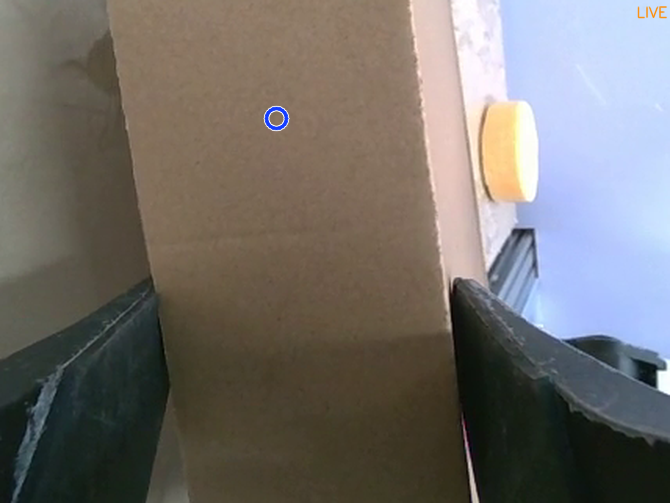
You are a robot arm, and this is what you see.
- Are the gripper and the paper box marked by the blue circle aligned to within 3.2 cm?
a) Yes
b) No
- b) No
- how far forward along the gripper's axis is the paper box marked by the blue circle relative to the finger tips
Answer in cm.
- 0.8 cm.
